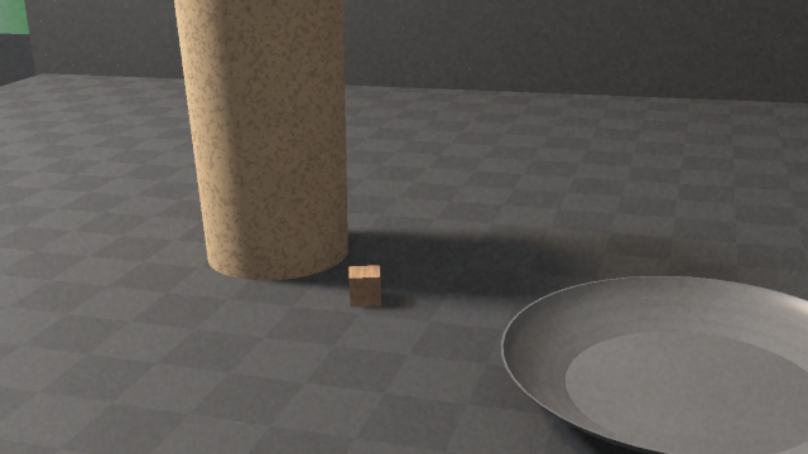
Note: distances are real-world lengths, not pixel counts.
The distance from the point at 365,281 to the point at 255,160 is 10.4 cm.
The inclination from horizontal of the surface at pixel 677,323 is 25 deg.
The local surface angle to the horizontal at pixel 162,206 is 0 deg.
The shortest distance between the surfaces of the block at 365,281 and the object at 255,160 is 4.3 cm.
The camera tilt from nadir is 70 deg.
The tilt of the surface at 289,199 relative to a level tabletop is 88 deg.
